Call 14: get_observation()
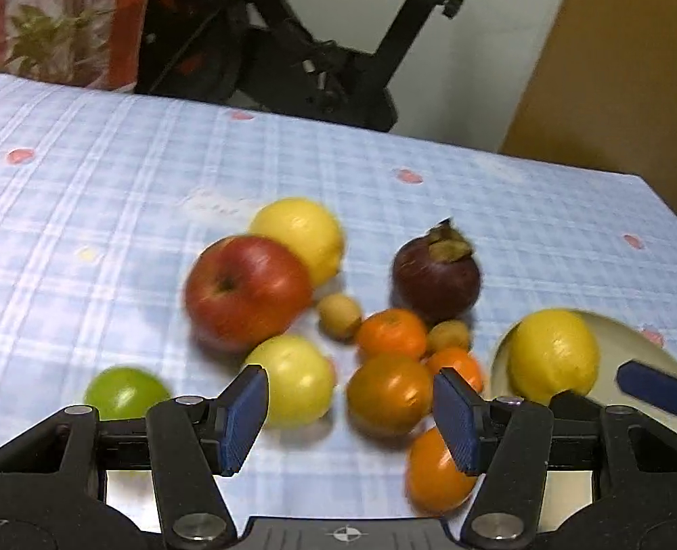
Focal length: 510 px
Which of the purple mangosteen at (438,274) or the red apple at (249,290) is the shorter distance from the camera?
The red apple
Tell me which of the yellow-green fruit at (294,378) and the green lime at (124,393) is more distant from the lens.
The yellow-green fruit
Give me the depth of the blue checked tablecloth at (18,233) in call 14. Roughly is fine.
~279 mm
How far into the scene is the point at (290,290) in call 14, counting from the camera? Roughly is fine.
~230 mm
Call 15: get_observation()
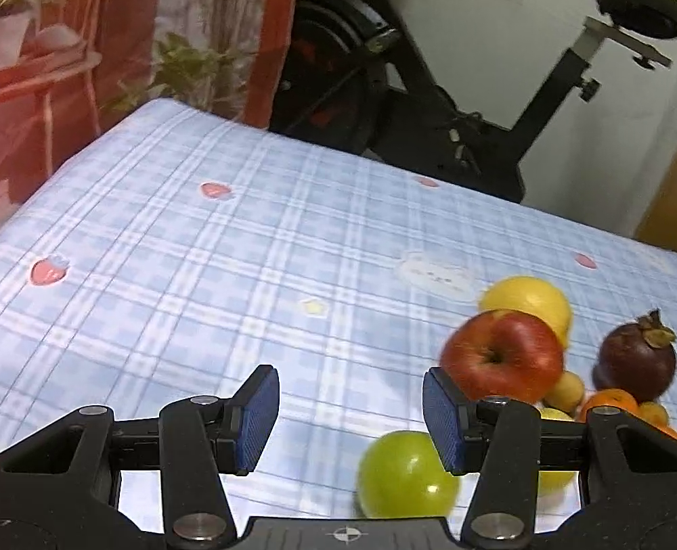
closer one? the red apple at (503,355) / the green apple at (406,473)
The green apple
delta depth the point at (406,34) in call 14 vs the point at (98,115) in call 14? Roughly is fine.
~494 mm
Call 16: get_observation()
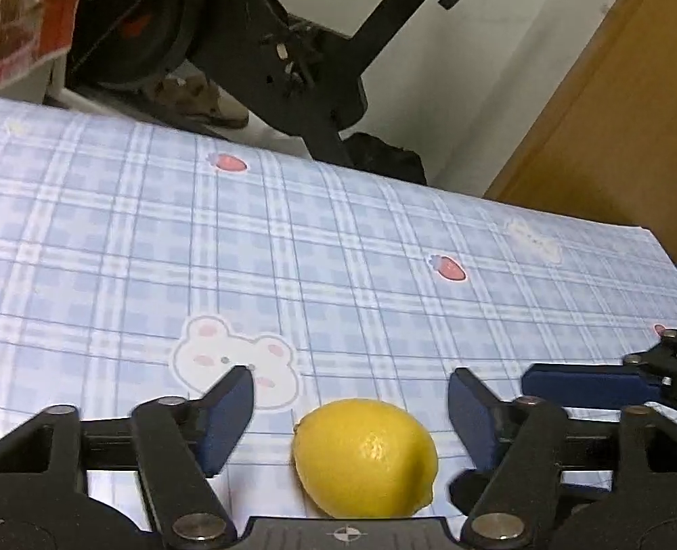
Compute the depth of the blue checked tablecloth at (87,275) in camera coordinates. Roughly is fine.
~205 mm
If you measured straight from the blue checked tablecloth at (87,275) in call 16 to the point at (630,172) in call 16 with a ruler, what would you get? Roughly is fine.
~591 mm
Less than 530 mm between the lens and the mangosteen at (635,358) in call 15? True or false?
True
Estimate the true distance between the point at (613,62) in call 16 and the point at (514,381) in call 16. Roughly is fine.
~415 mm
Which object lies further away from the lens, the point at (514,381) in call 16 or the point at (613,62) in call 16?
The point at (613,62) in call 16
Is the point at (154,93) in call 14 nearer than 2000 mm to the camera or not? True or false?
True
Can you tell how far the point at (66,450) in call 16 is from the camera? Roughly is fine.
~74 mm
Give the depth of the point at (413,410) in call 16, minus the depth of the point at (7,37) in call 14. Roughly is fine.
-445 mm
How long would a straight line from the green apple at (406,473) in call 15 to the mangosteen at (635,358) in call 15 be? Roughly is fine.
~181 mm
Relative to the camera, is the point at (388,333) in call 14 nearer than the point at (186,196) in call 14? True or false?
True
